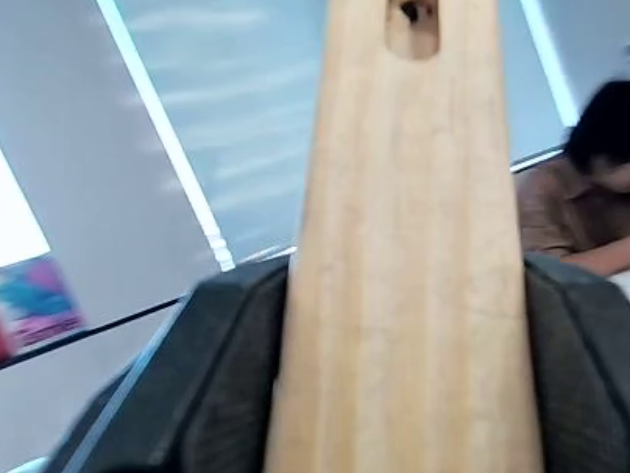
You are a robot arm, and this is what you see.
* **the spot at pixel 565,202 distance from viewpoint:** 108 centimetres
* **lens-to-spot at pixel 370,252 distance:** 8 centimetres
* **lens-to-spot at pixel 384,297 distance:** 7 centimetres
* **estimated depth of the spot at pixel 467,234:** 8 centimetres
* **measured depth of the spot at pixel 526,323:** 7 centimetres
* **camera-to-spot at pixel 506,372 distance:** 7 centimetres
* **line length the spot at pixel 565,202 to the spot at pixel 526,323:** 117 centimetres
